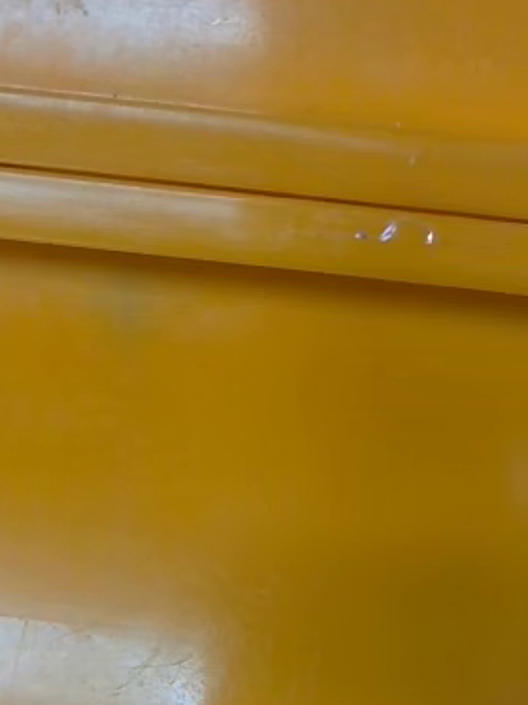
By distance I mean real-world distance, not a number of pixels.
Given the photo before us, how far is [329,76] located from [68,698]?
0.763ft

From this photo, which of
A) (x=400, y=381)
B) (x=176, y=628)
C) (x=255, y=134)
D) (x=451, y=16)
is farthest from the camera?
(x=176, y=628)

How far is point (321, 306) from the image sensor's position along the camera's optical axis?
23.3 cm

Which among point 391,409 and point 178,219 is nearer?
point 178,219

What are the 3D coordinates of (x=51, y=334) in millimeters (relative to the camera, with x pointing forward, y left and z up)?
(238, 67, 5)

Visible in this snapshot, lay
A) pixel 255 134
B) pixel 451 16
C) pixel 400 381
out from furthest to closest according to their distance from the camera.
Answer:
pixel 400 381
pixel 451 16
pixel 255 134

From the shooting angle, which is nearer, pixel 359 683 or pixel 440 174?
pixel 440 174

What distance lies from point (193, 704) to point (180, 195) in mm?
194

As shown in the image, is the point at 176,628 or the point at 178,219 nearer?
the point at 178,219

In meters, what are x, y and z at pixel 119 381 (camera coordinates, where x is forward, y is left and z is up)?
(0.240, 0.046, -0.010)

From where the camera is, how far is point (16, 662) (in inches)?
10.42

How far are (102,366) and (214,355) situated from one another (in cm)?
3.6

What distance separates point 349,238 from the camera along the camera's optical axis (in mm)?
165

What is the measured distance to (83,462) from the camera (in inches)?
9.71

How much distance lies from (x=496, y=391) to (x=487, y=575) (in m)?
0.067

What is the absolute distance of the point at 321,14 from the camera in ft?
0.710

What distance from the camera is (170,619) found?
0.849 ft

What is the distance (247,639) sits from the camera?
0.260 m

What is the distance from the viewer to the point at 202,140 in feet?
0.530

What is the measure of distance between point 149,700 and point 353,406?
0.136m

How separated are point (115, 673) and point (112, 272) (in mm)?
147

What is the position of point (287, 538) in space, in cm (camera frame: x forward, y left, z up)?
(25.1, -0.8, -6.4)

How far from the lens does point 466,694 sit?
0.263 meters
